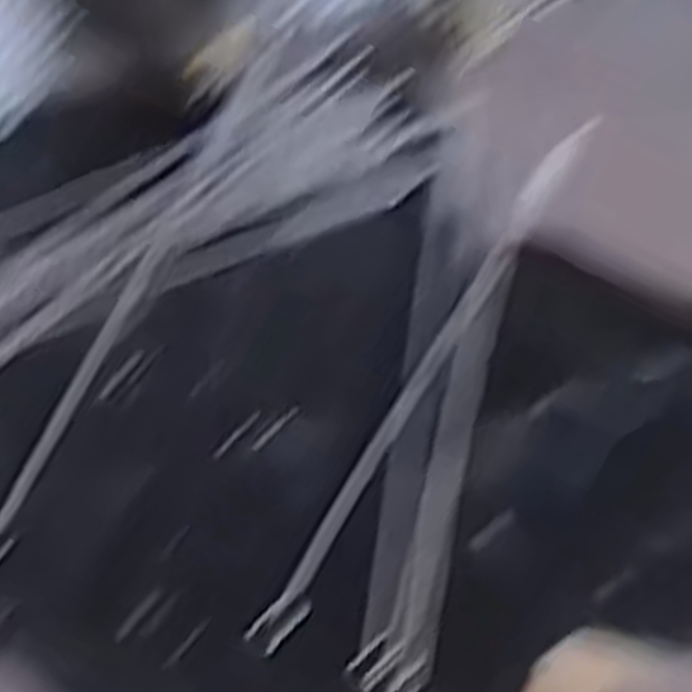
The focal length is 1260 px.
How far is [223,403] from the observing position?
464mm

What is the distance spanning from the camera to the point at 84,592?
429 millimetres

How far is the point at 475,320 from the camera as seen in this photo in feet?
1.548

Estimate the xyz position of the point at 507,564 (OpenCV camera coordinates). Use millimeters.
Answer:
(54, 73, 422)

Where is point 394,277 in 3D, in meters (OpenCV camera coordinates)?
(0.019, -0.027, 0.489)

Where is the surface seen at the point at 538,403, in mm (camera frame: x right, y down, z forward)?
(70, 21, 454)

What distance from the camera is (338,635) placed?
41.5cm

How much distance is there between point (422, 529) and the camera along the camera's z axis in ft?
1.413

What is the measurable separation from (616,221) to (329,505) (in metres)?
0.159

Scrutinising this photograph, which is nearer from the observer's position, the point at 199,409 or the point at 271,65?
the point at 199,409

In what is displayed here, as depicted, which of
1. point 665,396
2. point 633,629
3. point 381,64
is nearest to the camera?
point 633,629

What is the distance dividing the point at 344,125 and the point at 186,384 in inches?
5.03

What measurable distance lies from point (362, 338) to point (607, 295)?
3.73 inches

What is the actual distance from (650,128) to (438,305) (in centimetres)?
11.8

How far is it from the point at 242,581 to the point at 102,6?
0.258m

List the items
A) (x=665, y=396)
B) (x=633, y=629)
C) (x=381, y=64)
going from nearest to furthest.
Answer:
(x=633, y=629)
(x=665, y=396)
(x=381, y=64)

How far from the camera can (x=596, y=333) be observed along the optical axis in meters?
0.468

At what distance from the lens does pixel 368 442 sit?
453 millimetres

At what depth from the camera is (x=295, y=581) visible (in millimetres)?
426

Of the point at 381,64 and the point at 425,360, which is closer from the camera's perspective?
the point at 425,360

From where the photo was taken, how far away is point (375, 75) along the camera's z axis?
0.520 m

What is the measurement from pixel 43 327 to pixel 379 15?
18.8 centimetres

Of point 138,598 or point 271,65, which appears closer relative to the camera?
point 138,598
